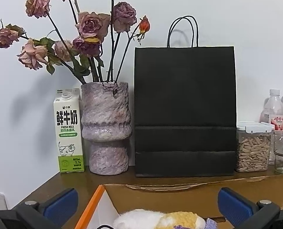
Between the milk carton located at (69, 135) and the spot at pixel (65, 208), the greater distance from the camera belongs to the milk carton located at (69, 135).
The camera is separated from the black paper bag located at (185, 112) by 519 millimeters.
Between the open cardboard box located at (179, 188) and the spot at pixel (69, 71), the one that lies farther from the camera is the spot at pixel (69, 71).
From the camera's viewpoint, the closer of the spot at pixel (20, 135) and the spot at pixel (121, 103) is the spot at pixel (121, 103).
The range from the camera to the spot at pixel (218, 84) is 500 millimeters.
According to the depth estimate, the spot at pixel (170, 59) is 521 millimeters from the camera.
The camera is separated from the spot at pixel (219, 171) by 508 millimeters.
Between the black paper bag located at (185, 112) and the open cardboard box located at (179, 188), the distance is 249 millimeters.
